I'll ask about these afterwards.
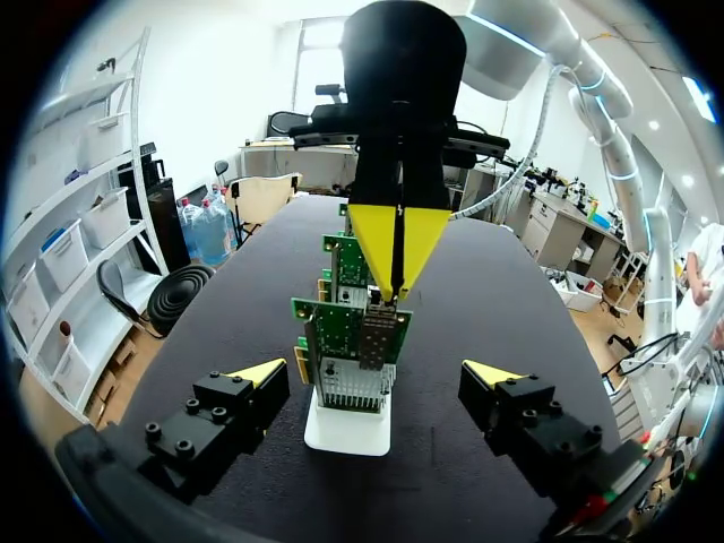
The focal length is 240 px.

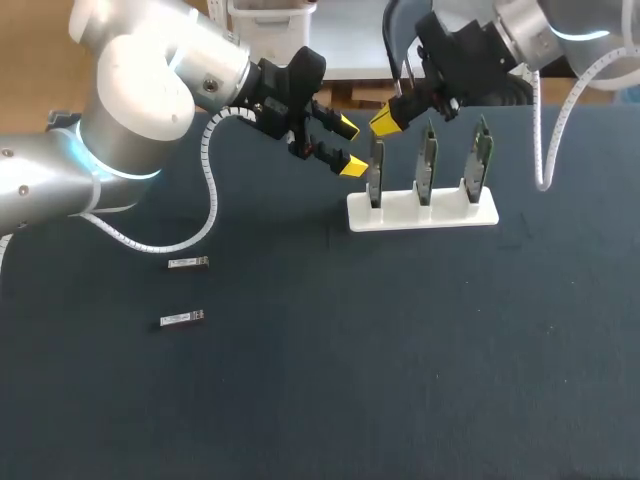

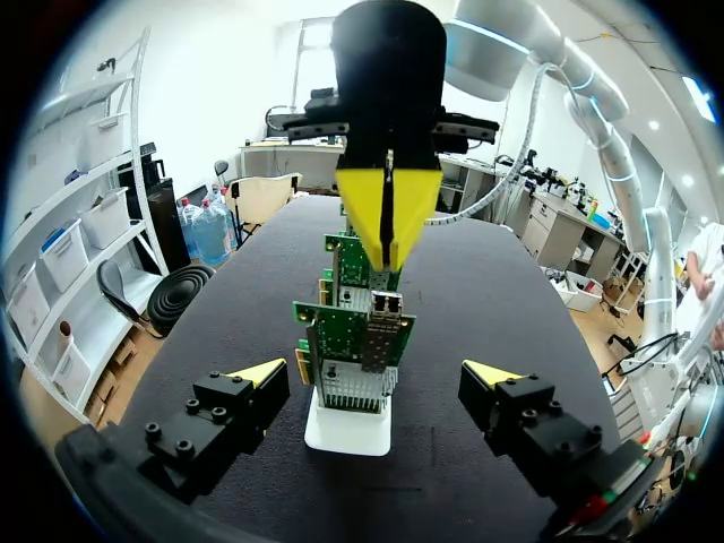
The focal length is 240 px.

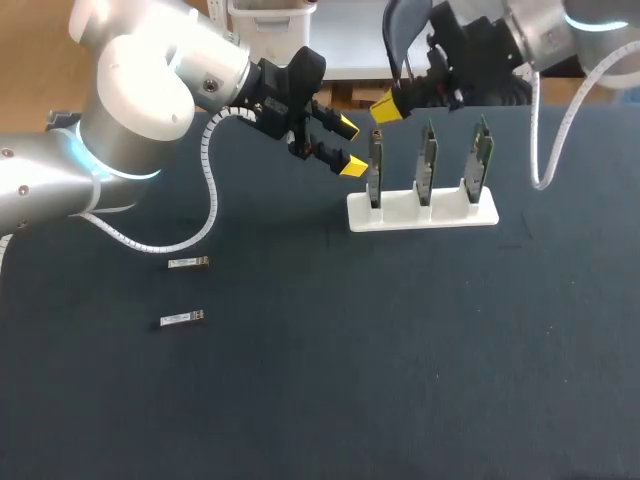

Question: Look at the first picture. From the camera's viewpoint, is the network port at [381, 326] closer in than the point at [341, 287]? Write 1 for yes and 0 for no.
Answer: 1

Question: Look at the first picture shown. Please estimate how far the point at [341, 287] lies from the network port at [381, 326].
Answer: 0.096 meters

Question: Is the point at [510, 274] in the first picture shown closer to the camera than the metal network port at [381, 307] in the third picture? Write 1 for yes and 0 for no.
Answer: 0

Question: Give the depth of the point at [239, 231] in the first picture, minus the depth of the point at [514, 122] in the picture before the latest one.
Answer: -0.735 meters

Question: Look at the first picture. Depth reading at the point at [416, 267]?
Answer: 0.110 meters

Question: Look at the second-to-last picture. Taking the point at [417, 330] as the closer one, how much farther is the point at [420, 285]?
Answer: 0.082 meters

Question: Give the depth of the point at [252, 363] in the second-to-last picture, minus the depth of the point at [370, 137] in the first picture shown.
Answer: 0.109 meters

